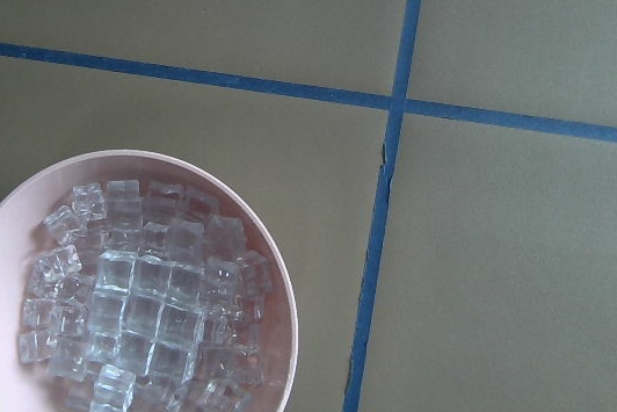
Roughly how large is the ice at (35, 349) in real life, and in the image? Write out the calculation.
Actual span: about 2.0 cm
Endpoints: (35, 331), (35, 361)
Apparent span = 361 - 331 = 30 px
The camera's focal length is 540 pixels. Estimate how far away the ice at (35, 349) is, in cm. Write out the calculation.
Depth = focal length * actual span / apparent span = 540 * 2.0 / 30 = 36.0 cm
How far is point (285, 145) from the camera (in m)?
0.396
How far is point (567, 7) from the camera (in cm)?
37.7
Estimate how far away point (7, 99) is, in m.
0.425
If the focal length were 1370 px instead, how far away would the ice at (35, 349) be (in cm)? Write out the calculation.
Depth = focal length * actual span / apparent span = 1370 * 2.0 / 30 = 91.3 cm
